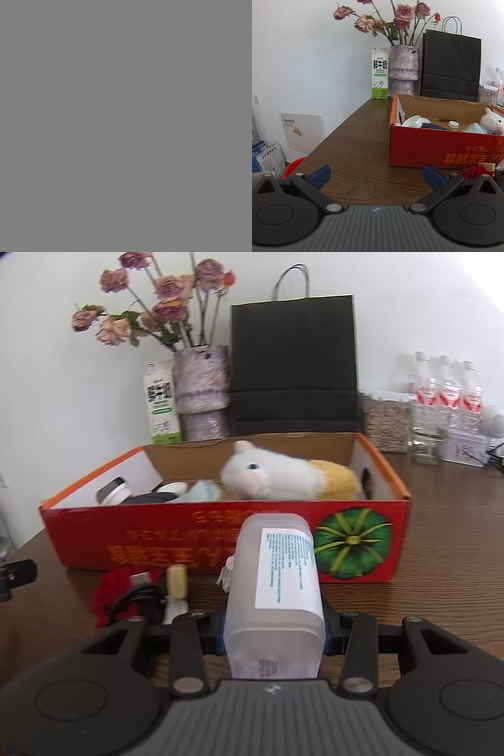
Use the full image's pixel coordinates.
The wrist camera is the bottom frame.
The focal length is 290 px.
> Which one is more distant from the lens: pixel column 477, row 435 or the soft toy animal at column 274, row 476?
pixel column 477, row 435
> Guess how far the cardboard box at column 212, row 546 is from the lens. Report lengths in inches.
about 8.2 in
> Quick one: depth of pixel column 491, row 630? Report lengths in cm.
about 13.4 cm
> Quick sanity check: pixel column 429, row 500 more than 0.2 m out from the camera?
yes
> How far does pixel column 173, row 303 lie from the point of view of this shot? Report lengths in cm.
about 43.4 cm
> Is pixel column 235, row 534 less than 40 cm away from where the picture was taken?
yes
